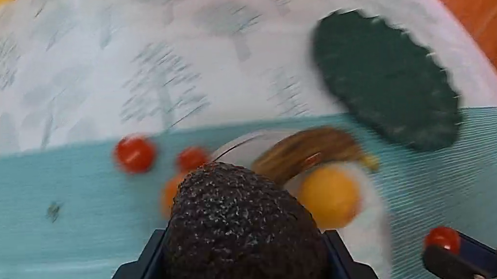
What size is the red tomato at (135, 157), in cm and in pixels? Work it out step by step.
True size: about 3.1 cm
Edges: (135, 135), (135, 172)
Size in pixels = 172 - 135 = 37 px
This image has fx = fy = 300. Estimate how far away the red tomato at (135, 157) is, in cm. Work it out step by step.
Depth = focal length * true size / size in pixels = 300 * 3.1 / 37 = 25.1 cm
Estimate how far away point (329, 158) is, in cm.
26.5
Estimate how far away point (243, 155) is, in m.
0.277
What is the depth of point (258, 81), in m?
0.322
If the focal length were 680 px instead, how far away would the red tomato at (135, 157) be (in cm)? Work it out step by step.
Depth = focal length * true size / size in pixels = 680 * 3.1 / 37 = 57.0 cm
